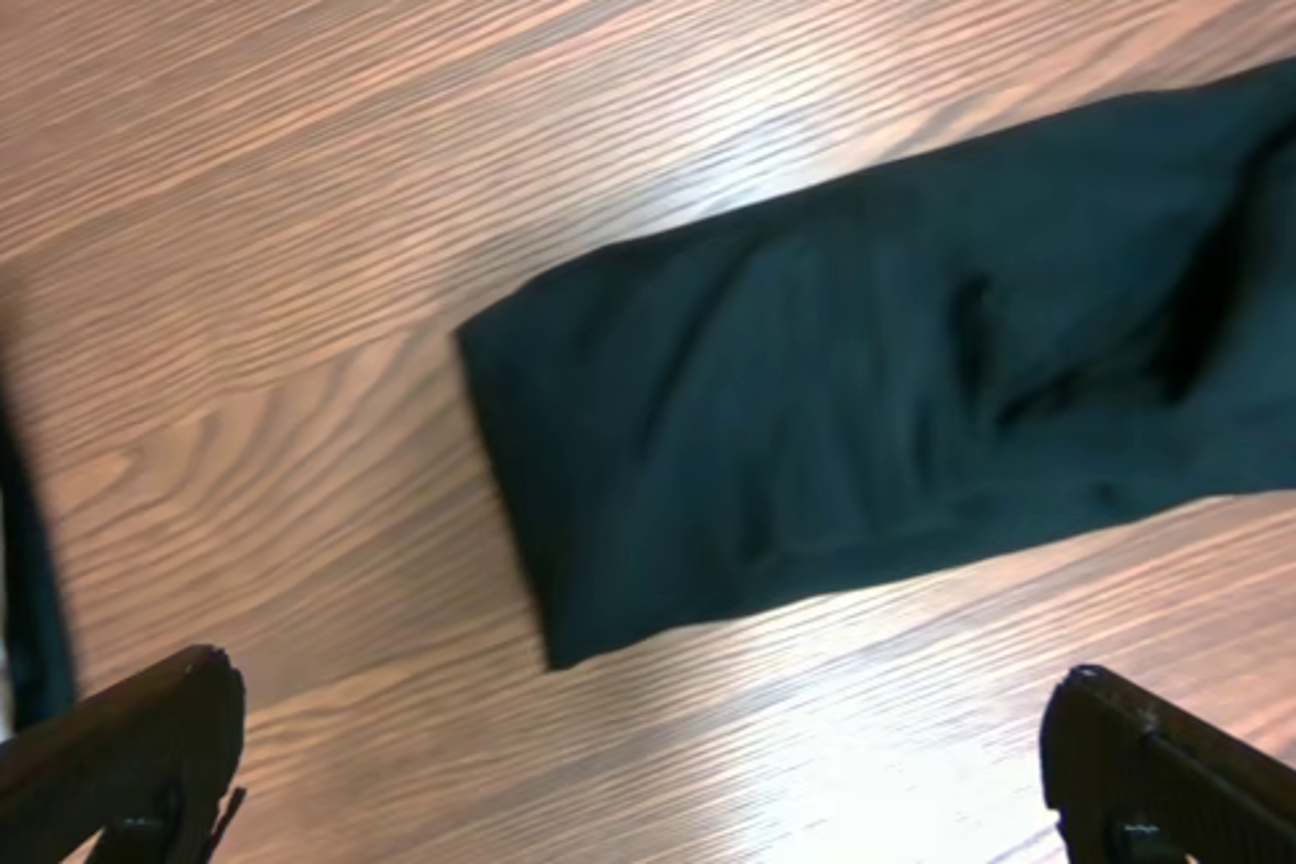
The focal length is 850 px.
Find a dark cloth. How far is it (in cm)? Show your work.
Pixel: (1121, 312)
Opposite edges: (962, 144), (1062, 537)
Span in pixels = sqrt((1062 - 962)**2 + (537 - 144)**2) = 406 px
Physical span ~ 16.5 cm
Distance = focal length * physical span / span in pixels = 850 * 16.5 / 406 = 34.5 cm
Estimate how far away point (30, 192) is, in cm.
34.2
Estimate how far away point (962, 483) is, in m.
0.345
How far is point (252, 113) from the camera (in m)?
0.340
